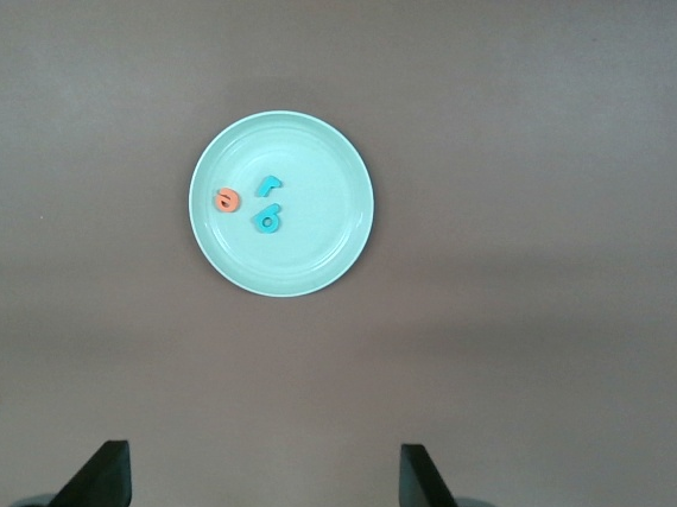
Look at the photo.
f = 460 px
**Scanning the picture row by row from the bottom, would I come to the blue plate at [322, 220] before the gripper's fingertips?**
No.

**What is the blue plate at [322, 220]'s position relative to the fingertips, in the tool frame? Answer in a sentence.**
It's 3.9 cm to the right, 9.3 cm up and 36.5 cm forward.

